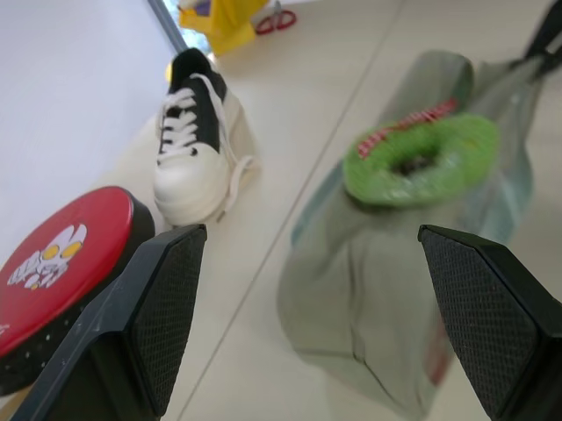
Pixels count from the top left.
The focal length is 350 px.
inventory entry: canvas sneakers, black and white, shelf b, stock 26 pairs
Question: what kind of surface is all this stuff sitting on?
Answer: it's on a smooth, off-white surface with a thin seam line running across it.

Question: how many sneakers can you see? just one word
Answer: one

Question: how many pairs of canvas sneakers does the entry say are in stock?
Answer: the entry says there are 26 pairs in stock.

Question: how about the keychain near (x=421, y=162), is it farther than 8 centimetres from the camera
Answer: Yes.

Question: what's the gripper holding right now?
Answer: nothing, it's open

